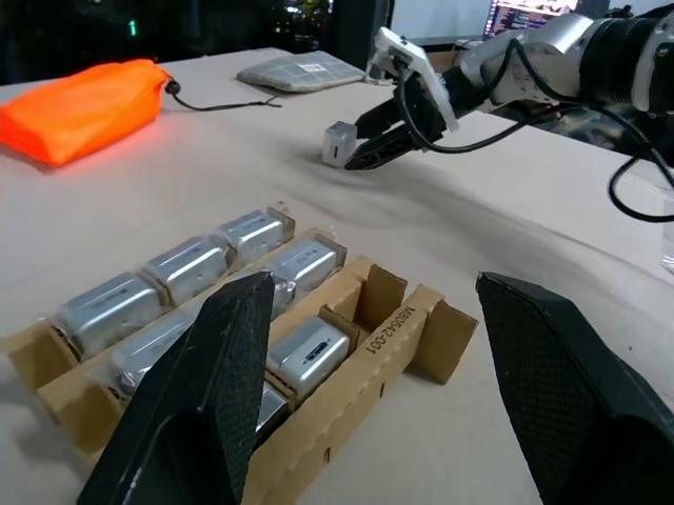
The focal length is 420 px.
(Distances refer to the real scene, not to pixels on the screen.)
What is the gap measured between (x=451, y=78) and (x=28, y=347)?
1.225 feet

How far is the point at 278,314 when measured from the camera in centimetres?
21.9

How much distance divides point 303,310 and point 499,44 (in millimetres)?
299

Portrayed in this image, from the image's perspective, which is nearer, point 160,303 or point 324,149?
point 160,303

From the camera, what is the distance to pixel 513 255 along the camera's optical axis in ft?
1.183

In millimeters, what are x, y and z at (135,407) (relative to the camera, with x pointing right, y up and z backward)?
(-30, -22, -61)

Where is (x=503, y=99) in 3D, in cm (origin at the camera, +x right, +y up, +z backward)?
(15.2, 14.2, -37.3)

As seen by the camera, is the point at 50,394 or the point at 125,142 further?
the point at 125,142

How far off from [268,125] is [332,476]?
0.439 meters

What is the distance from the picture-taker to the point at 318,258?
0.800 ft

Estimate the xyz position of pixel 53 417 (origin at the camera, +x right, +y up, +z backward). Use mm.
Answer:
(-116, -66, -171)

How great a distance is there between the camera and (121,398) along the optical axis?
161 mm

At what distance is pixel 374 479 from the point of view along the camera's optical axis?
0.195m

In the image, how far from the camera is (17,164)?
38.2 cm

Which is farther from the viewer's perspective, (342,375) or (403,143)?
(403,143)

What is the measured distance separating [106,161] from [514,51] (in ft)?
1.273

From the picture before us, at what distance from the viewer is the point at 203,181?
0.400 m

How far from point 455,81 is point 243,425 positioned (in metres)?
0.380

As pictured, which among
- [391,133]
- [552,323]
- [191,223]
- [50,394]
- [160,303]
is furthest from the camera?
[391,133]

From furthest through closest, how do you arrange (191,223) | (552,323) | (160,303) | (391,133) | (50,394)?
(391,133) → (191,223) → (160,303) → (50,394) → (552,323)

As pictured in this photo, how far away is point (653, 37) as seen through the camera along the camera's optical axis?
0.917 ft

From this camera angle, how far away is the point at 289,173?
1.417 ft

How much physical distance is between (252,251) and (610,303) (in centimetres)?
27.8
